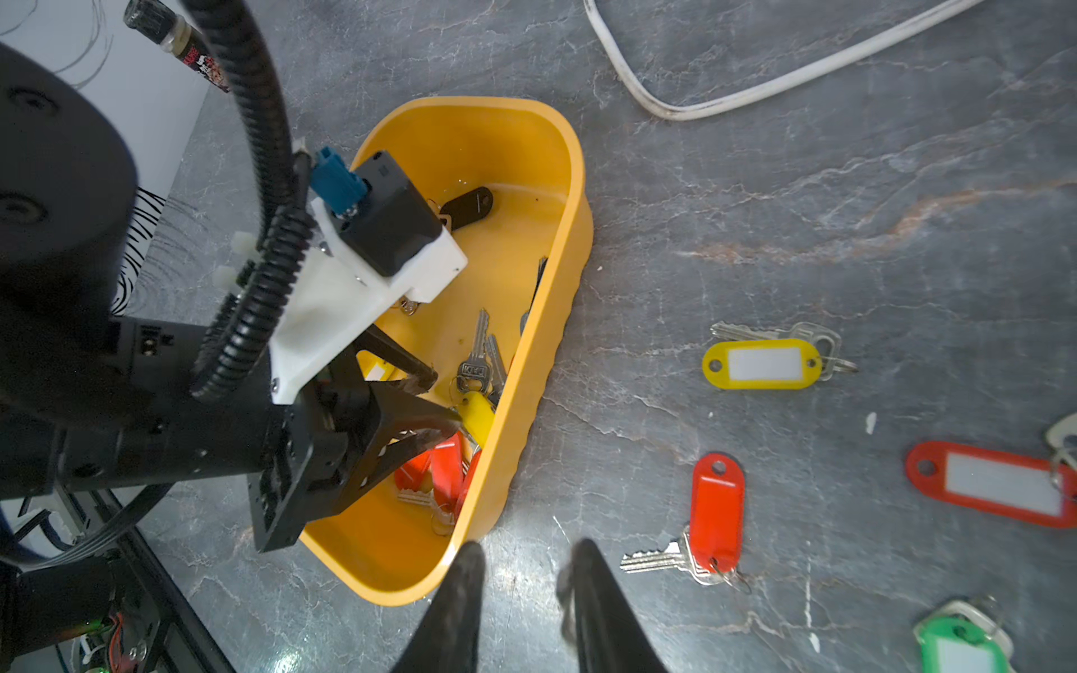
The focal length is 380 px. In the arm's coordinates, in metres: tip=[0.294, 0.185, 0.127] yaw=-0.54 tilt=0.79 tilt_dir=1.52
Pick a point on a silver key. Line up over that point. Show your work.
Silver key: pixel (473, 370)
Spot straight below the gripper: (626, 485)
Error right in the picture ≈ -0.094 m
Error up in the picture ≈ 0.060 m
Picture right, in the arm's axes = (cos(yaw), sin(yaw)) = (cos(-0.54), sin(-0.54)) = (0.858, -0.514)
Picture up, in the arm's axes = (-sin(yaw), cos(yaw)) = (0.514, 0.858)
Move = error right · picture right + error up · picture up = -0.094 · (0.858, -0.514) + 0.060 · (0.514, 0.858) = (-0.050, 0.100) m
New position = tip + move = (0.294, 0.185) + (-0.050, 0.100) = (0.244, 0.285) m
Distance to move = √((-0.050)² + 0.100²) = 0.112 m
Lined up before moving (within 0.02 m)? 0.112 ≥ 0.02, so no
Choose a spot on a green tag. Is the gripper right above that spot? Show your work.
Green tag: pixel (959, 648)
Spot straight below the gripper: (626, 485)
Error right in the picture ≈ 0.118 m
Error up in the picture ≈ -0.043 m
Picture right, in the arm's axes = (cos(yaw), sin(yaw)) = (cos(-0.54), sin(-0.54)) = (0.858, -0.514)
Picture up, in the arm's axes = (-sin(yaw), cos(yaw)) = (0.514, 0.858)
Move = error right · picture right + error up · picture up = 0.118 · (0.858, -0.514) + (-0.043) · (0.514, 0.858) = (0.079, -0.098) m
New position = tip + move = (0.294, 0.185) + (0.079, -0.098) = (0.373, 0.087) m
Distance to move = √(0.079² + (-0.098)²) = 0.126 m
Lined up (within 0.02 m)? 0.126 ≥ 0.02, so no
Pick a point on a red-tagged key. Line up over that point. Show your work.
Red-tagged key: pixel (716, 526)
Spot straight below the gripper: (626, 485)
Error right in the picture ≈ 0.041 m
Error up in the picture ≈ -0.014 m
Picture right, in the arm's axes = (cos(yaw), sin(yaw)) = (cos(-0.54), sin(-0.54)) = (0.858, -0.514)
Picture up, in the arm's axes = (-sin(yaw), cos(yaw)) = (0.514, 0.858)
Move = error right · picture right + error up · picture up = 0.041 · (0.858, -0.514) + (-0.014) · (0.514, 0.858) = (0.028, -0.033) m
New position = tip + move = (0.294, 0.185) + (0.028, -0.033) = (0.322, 0.152) m
Distance to move = √(0.028² + (-0.033)²) = 0.043 m
Lined up before moving (within 0.02 m)? 0.043 ≥ 0.02, so no
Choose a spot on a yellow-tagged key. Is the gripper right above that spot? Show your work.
Yellow-tagged key: pixel (772, 363)
Spot straight below the gripper: (626, 485)
Error right in the picture ≈ 0.071 m
Error up in the picture ≈ 0.057 m
Picture right, in the arm's axes = (cos(yaw), sin(yaw)) = (cos(-0.54), sin(-0.54)) = (0.858, -0.514)
Picture up, in the arm's axes = (-sin(yaw), cos(yaw)) = (0.514, 0.858)
Move = error right · picture right + error up · picture up = 0.071 · (0.858, -0.514) + 0.057 · (0.514, 0.858) = (0.090, 0.012) m
New position = tip + move = (0.294, 0.185) + (0.090, 0.012) = (0.384, 0.197) m
Distance to move = √(0.090² + 0.012²) = 0.091 m
Lined up (within 0.02 m)? 0.091 ≥ 0.02, so no
